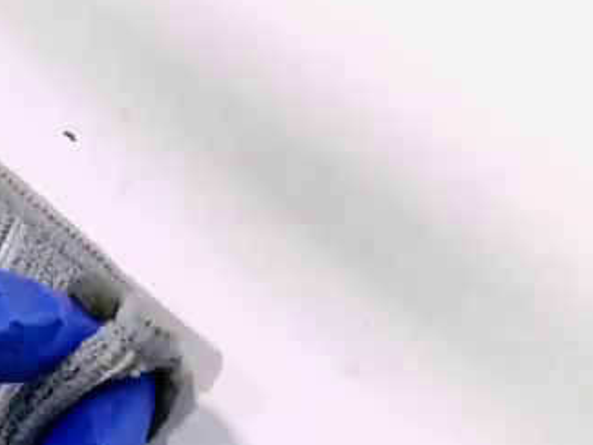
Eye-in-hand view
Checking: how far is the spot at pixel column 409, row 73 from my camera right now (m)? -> Close to 0.139 m.
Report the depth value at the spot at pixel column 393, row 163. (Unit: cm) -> Approximately 13.7 cm.
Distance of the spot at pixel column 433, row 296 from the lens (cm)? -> Roughly 13.4 cm from the viewpoint.
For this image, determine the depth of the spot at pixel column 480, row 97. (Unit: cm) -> Approximately 13.6 cm.
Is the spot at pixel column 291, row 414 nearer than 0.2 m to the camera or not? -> yep
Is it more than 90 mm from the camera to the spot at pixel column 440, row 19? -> yep
